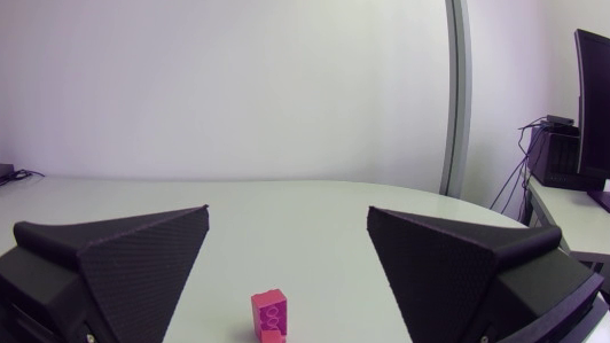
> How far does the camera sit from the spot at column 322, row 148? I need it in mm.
820
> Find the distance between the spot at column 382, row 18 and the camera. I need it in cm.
73.2
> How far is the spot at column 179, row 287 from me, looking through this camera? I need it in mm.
82
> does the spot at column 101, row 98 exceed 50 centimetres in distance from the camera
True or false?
True
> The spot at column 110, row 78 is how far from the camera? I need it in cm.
63.2
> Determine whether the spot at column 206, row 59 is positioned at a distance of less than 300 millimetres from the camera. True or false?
False
